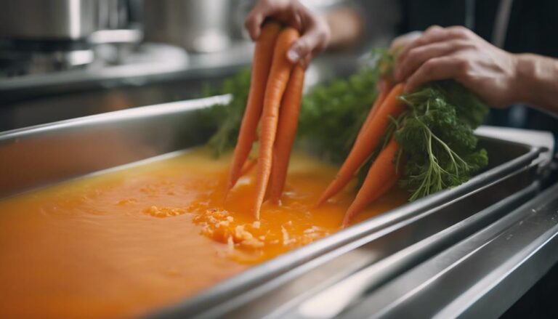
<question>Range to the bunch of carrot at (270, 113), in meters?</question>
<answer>Approximately 0.862 meters.</answer>
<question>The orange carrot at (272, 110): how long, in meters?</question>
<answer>0.216 meters end to end.</answer>
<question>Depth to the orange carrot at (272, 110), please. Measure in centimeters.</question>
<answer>Its depth is about 86.4 centimeters.</answer>
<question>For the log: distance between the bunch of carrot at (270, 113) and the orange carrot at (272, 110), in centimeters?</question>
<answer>Best guess: 0.4 centimeters.</answer>
